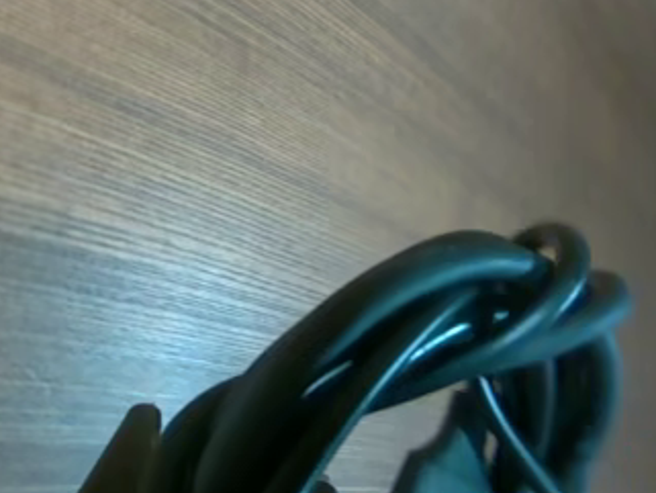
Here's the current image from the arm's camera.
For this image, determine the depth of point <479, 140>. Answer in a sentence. That's 44.6 centimetres.
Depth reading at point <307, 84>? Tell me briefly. Depth: 31.0 centimetres.
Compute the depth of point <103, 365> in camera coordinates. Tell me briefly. Depth: 22.8 centimetres.
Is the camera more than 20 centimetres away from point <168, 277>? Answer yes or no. yes
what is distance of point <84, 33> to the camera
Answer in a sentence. It's about 21.5 centimetres away.
